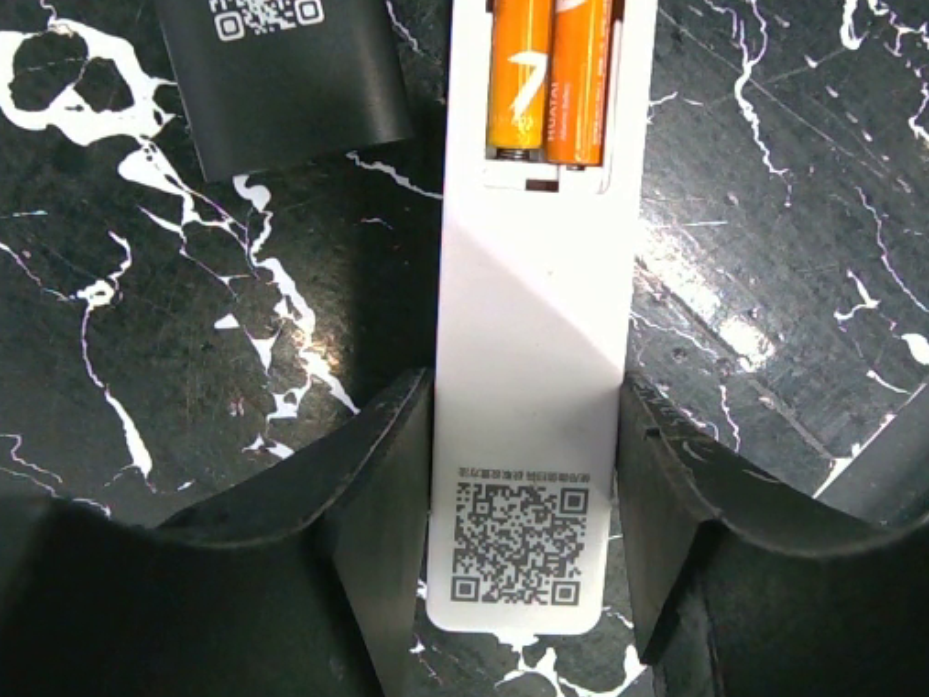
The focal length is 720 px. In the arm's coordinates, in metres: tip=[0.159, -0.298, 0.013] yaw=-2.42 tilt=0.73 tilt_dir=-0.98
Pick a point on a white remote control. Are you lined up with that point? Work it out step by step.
White remote control: pixel (534, 325)
Going straight down, the gripper lands at: (523, 387)
Offset right in the image ≈ 0.000 m
Offset up in the image ≈ 0.016 m
Image right, in the arm's axes = (cos(yaw), sin(yaw)) = (cos(-2.42), sin(-2.42)) = (-0.751, -0.661)
Image up, in the arm's axes = (-sin(yaw), cos(yaw)) = (0.661, -0.751)
Move = offset right * image right + offset up * image up = 0.000 * (-0.751, -0.661) + 0.016 * (0.661, -0.751) = (0.011, -0.012) m
New position = tip + move = (0.159, -0.298) + (0.011, -0.012) = (0.170, -0.310) m
Length of the move = sqrt(0.011^2 + (-0.012)^2) = 0.016 m
Lined up (within 0.02 m)? 0.016 < 0.02, so yes
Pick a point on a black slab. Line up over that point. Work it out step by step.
Black slab: pixel (273, 4)
Going straight down, the gripper lands at: (523, 387)
Offset right in the image ≈ -0.045 m
Offset up in the image ≈ 0.072 m
Image right, in the arm's axes = (cos(yaw), sin(yaw)) = (cos(-2.42), sin(-2.42)) = (-0.751, -0.661)
Image up, in the arm's axes = (-sin(yaw), cos(yaw)) = (0.661, -0.751)
Move = offset right * image right + offset up * image up = -0.045 * (-0.751, -0.661) + 0.072 * (0.661, -0.751) = (0.081, -0.024) m
New position = tip + move = (0.159, -0.298) + (0.081, -0.024) = (0.240, -0.322) m
Length of the move = sqrt(0.081^2 + (-0.024)^2) = 0.084 m
Lined up before moving (within 0.02 m)? 0.084 >= 0.02, so no
